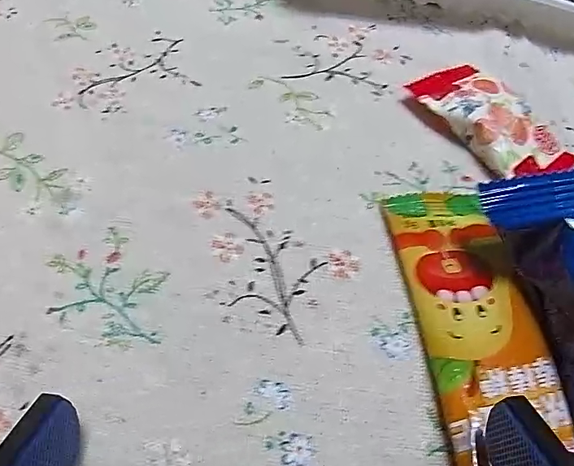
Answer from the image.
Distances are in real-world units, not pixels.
Question: How far is the spot at pixel 129,33 located from the spot at pixel 388,263? Roughly is fine.
Answer: About 159 mm.

Question: Compute the depth of the spot at pixel 204,94 in camera coordinates. Roughly is fine.
Answer: About 198 mm.

Question: Let me know the depth of the spot at pixel 506,33. Roughly is fine.
Answer: About 258 mm.

Question: Please report the distance between the lens and the spot at pixel 129,33. Roughly is fine.
Answer: About 216 mm.

Question: The spot at pixel 204,94 and the spot at pixel 139,425: distance? Roughly is fine.
Answer: About 132 mm.

Question: Find the real distance, not the image one, between the spot at pixel 23,141 and the spot at pixel 506,33. Roughly is fine.
Answer: About 257 mm.

Question: Assess if the spot at pixel 139,425 is at a larger distance from the camera than the spot at pixel 23,141. Yes or no?
Answer: No.

